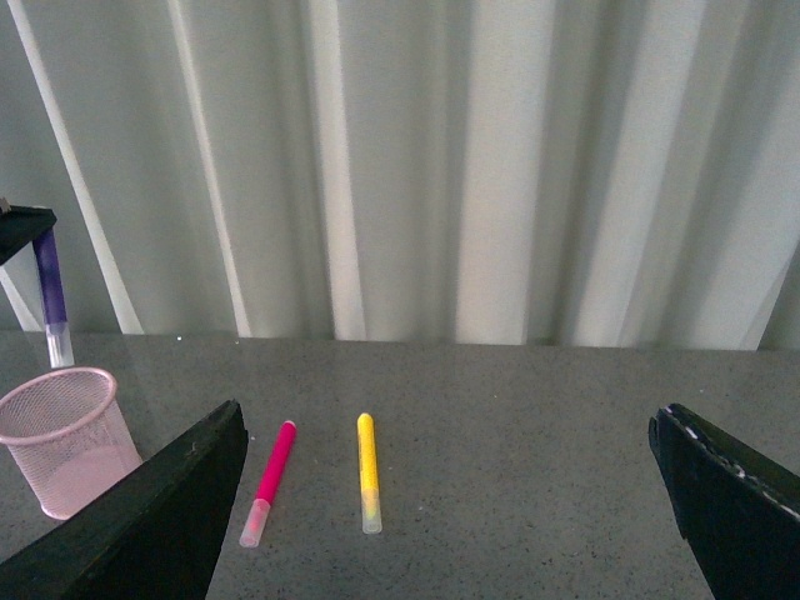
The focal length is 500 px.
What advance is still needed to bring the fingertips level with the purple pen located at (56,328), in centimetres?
23.5 cm
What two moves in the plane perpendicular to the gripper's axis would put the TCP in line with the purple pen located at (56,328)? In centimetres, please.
26.7 cm to the left, 13.0 cm down
